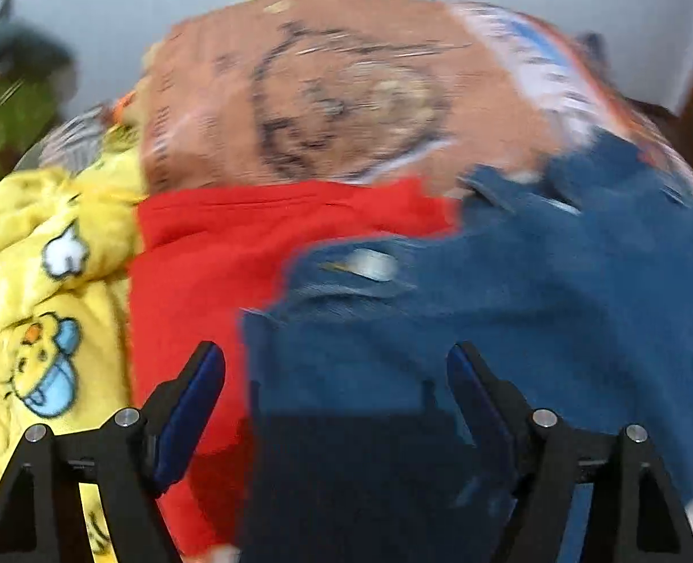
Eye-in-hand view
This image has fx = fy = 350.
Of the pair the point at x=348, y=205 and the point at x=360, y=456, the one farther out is the point at x=348, y=205.
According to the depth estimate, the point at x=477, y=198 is 23 centimetres from the camera.
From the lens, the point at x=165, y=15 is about 78 centimetres away.
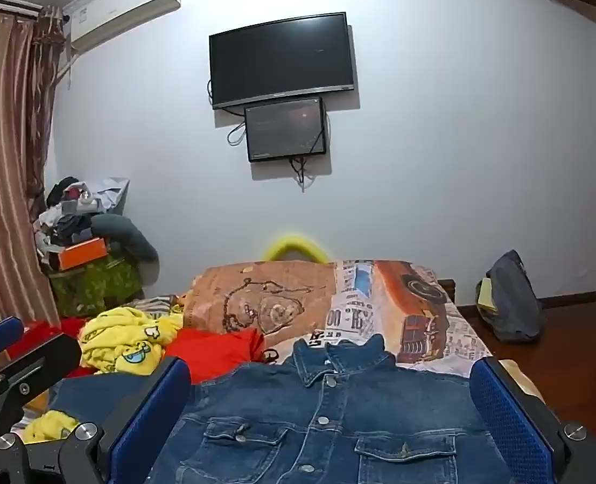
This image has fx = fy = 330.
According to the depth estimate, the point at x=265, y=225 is 174 centimetres from the camera.
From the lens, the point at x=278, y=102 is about 150 centimetres away.
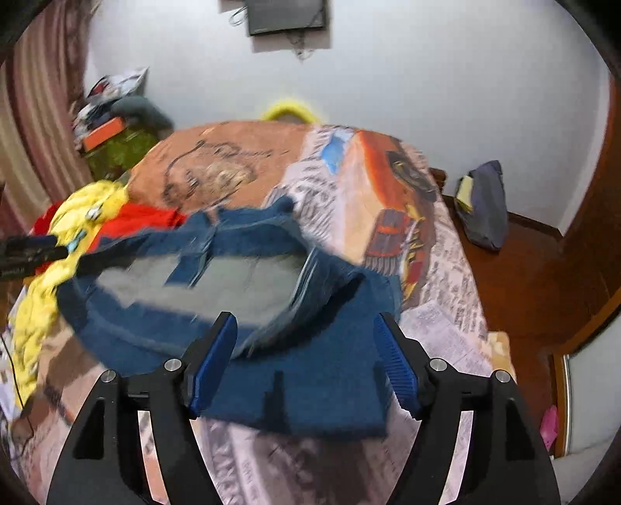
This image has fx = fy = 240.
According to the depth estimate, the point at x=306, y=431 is 15 centimetres from the camera.
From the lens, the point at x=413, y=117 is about 98 centimetres away.
